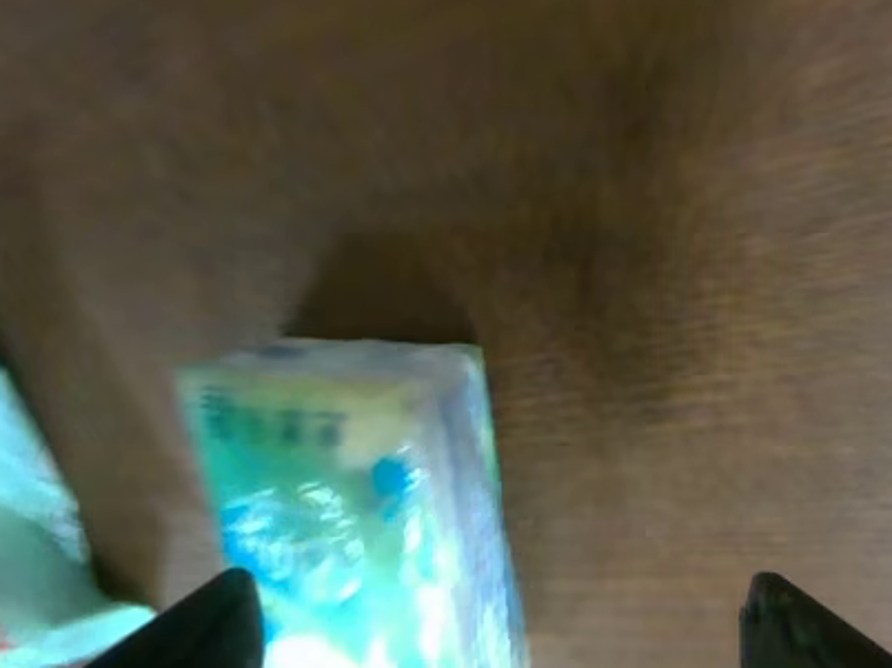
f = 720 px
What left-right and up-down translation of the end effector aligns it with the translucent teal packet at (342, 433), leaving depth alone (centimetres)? Left: 2.3 cm / up: 1.3 cm.
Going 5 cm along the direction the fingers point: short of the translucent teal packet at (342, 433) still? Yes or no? No.
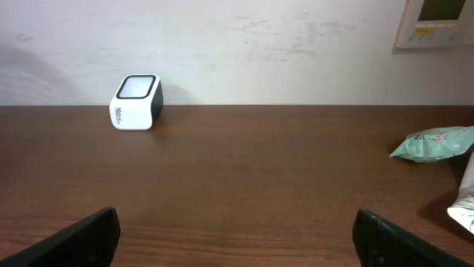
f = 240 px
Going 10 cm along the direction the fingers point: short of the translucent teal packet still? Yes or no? Yes.
